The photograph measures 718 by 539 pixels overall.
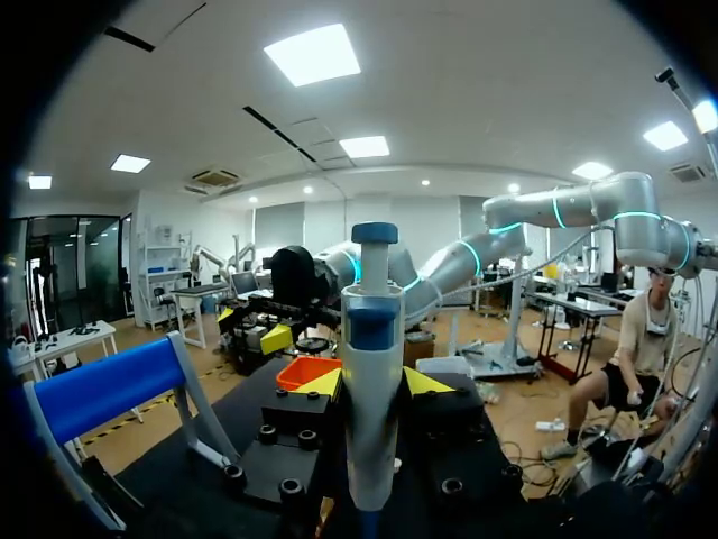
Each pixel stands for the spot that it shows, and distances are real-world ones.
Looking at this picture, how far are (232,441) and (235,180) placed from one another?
451.6 cm

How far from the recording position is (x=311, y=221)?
218.26 inches

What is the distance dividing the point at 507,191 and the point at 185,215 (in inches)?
268.26

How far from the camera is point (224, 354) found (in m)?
2.38

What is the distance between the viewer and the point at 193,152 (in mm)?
2183

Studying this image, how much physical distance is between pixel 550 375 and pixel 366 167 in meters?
3.82

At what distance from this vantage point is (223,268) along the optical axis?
2.44 meters

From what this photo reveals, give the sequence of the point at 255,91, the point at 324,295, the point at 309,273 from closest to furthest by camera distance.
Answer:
the point at 309,273, the point at 324,295, the point at 255,91

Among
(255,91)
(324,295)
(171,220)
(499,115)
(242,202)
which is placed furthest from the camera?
(242,202)

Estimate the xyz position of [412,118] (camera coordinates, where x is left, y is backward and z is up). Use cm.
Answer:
(-45.7, -211.7, 175.5)

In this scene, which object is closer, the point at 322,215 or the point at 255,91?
the point at 255,91

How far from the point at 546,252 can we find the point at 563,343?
3.06 meters

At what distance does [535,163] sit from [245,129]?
398.3 cm

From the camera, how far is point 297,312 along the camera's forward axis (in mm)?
324

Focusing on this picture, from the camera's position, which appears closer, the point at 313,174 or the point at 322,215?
the point at 313,174

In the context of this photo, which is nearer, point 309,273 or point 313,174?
point 309,273

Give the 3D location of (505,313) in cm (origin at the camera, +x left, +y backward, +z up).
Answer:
(-260.2, -403.1, -63.8)

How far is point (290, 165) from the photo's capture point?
11.128 ft

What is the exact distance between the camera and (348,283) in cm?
46.4

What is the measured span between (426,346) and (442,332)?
1151 mm

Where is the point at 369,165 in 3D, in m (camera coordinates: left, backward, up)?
(0.006, -3.588, 1.885)

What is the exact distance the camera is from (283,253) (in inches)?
13.35

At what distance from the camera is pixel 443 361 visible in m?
1.77
